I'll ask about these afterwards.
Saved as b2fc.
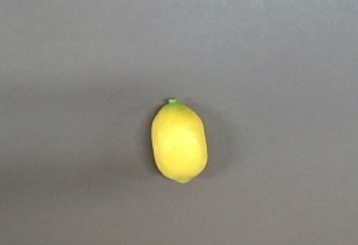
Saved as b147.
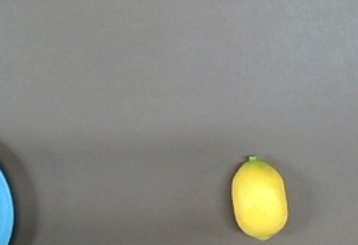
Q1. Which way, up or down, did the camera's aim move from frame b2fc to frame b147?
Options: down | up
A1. up

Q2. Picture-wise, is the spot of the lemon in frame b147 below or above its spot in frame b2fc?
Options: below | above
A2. below

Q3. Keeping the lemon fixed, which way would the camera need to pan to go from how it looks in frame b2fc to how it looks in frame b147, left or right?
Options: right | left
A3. left

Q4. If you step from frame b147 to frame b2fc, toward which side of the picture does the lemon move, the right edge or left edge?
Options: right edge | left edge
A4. left edge

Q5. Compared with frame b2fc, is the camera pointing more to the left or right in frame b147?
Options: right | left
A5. left

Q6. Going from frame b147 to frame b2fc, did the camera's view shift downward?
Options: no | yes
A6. yes

